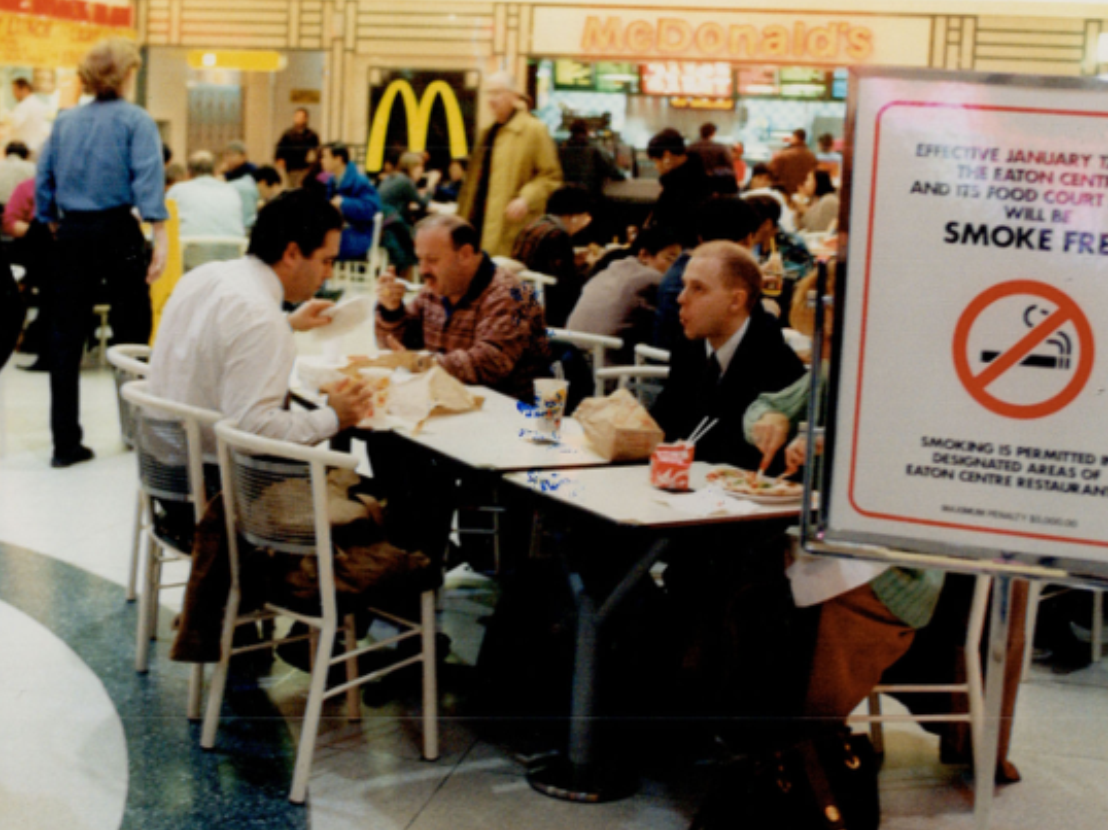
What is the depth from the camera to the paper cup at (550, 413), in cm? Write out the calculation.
Edge pixels: (552, 377), (552, 441)
Actual size across the view ≈ 16.0 cm
Apparent size = 441 − 377 = 64 px
Focal length ≈ 1350 px
Depth = focal length × actual size ÷ apparent size = 1350 × 16.0 ÷ 64 = 337.5 cm
